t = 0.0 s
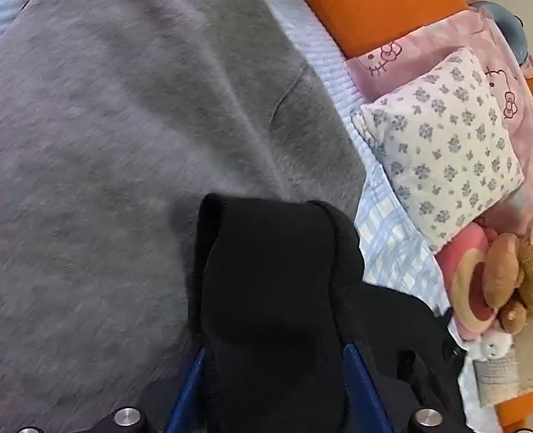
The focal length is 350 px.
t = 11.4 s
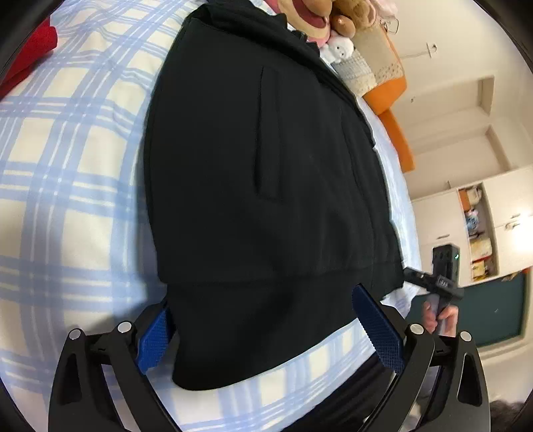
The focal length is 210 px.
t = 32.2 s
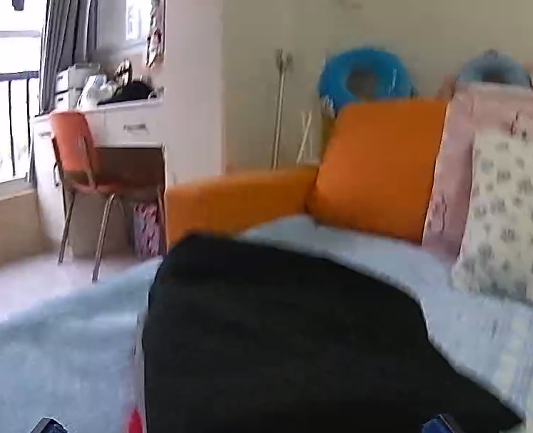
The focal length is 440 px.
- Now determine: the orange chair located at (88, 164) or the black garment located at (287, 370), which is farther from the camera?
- The orange chair lies farther out.
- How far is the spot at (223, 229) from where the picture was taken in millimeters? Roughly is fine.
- 1013 mm, roughly.
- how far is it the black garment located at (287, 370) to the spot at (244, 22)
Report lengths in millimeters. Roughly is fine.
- It comes to 1325 mm.
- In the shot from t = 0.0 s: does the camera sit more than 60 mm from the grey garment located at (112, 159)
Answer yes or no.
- yes
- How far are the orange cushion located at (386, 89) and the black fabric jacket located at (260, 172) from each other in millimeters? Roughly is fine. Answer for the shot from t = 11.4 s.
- I'd say 1368 mm.
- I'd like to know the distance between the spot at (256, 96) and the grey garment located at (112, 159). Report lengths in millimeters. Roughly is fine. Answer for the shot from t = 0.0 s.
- ~95 mm
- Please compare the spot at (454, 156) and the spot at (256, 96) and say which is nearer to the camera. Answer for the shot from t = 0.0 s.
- The spot at (256, 96), I think.
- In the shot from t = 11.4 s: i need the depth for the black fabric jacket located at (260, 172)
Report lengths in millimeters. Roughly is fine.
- Somewhere near 131 mm.
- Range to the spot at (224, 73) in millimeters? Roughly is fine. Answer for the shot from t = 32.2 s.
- Roughly 1318 mm from the viewpoint.
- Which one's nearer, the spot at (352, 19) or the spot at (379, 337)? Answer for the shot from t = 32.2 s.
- Should be the spot at (379, 337).
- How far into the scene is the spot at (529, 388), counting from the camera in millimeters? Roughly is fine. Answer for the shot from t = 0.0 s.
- It's about 850 mm away.
